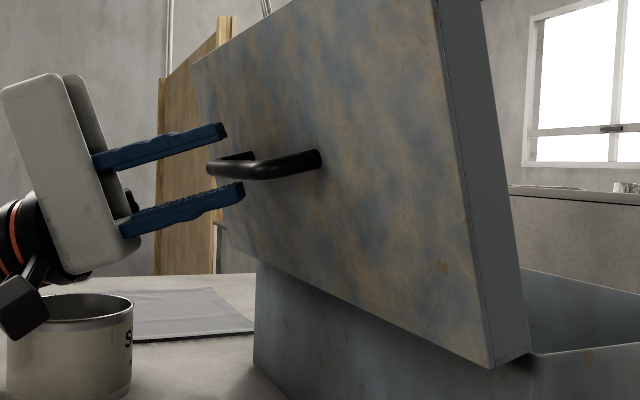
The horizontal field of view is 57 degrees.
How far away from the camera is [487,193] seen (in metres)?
0.238

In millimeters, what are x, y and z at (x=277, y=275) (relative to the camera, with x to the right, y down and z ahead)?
(-39, 70, 544)

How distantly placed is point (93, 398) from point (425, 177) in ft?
1.195

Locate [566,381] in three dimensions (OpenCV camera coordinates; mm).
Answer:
(110, 81, 264)

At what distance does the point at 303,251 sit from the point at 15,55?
4.814 metres

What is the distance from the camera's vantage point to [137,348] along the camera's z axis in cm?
64.0

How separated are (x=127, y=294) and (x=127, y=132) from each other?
420.0 cm

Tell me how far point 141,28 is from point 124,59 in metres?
0.292

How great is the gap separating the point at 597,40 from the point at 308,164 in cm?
501.5

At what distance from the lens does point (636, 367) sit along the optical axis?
284 millimetres

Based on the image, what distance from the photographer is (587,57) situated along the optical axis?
15.616 ft

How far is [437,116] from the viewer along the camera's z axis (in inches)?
9.23

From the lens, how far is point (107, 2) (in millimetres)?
4699

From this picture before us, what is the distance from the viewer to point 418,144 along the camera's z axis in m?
0.251

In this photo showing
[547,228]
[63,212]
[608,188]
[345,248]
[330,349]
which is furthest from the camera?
[608,188]

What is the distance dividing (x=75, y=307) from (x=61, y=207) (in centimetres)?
21.1

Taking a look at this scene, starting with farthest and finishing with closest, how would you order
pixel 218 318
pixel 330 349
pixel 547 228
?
pixel 547 228, pixel 218 318, pixel 330 349

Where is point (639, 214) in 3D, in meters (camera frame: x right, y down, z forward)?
(0.386, 0.018, 0.714)

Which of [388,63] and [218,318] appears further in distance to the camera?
[218,318]

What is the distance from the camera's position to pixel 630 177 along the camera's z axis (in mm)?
3996

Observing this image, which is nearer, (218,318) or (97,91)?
(218,318)

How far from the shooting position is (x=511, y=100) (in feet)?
16.789

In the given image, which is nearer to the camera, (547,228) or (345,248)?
(345,248)
